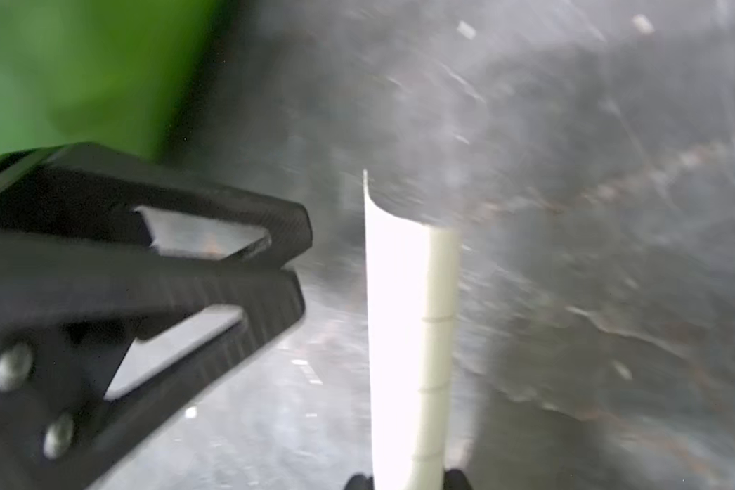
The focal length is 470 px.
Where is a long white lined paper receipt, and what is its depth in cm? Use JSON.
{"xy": [411, 251], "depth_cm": 6.5}
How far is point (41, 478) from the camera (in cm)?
11.0
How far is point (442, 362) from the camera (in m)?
0.07
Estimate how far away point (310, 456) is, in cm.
17.2
